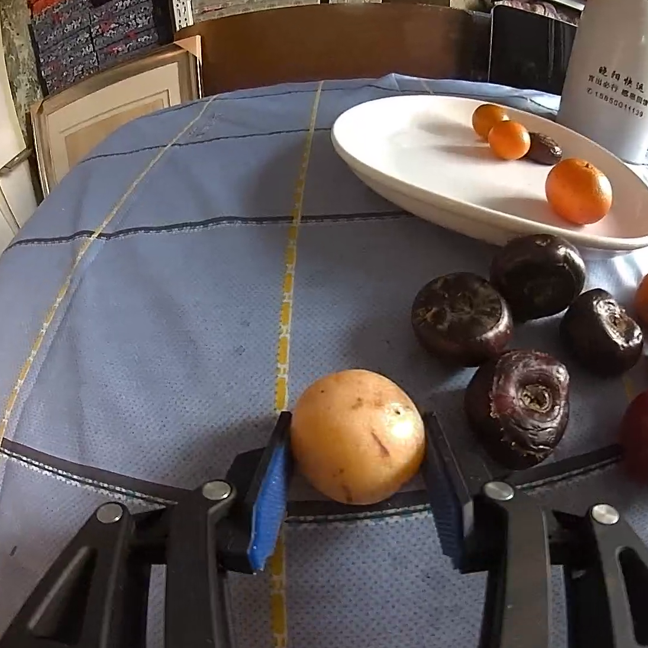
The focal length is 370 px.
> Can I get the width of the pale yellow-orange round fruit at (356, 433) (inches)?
Around 1.5 in, I'd say.
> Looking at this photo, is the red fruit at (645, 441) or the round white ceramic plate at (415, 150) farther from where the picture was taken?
It would be the round white ceramic plate.
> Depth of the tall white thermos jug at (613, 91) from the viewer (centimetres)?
I'd say 27.8 cm.
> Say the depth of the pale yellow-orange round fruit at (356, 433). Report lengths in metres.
It's 0.096 m away.
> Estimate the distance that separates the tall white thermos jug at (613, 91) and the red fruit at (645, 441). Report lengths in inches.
approx 16.7 in
